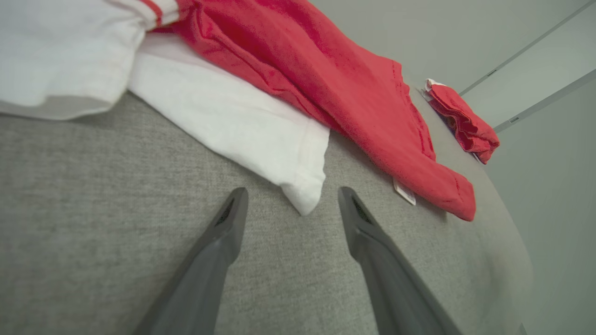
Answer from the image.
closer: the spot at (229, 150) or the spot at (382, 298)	the spot at (382, 298)
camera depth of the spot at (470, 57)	0.799m
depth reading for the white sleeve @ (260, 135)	0.117m
